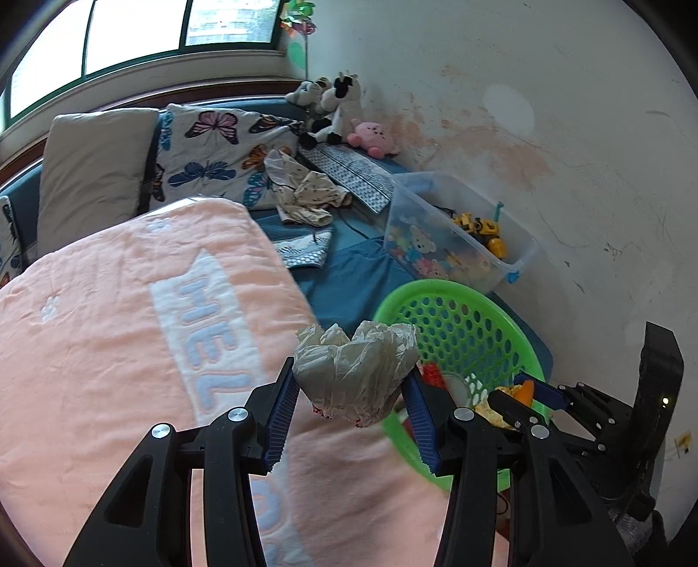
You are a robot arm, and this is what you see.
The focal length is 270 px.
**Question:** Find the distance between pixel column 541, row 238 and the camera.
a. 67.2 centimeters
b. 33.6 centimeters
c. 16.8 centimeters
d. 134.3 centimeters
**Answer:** a. 67.2 centimeters

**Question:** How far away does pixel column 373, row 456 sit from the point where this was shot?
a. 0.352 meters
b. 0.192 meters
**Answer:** b. 0.192 meters

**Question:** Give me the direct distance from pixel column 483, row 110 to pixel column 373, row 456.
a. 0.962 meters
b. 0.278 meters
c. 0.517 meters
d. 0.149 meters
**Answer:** a. 0.962 meters

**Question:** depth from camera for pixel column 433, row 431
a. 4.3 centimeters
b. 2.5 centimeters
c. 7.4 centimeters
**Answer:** c. 7.4 centimeters

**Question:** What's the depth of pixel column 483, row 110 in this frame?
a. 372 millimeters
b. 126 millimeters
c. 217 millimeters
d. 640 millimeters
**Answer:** d. 640 millimeters

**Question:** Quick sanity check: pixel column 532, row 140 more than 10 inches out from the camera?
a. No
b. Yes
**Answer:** b. Yes

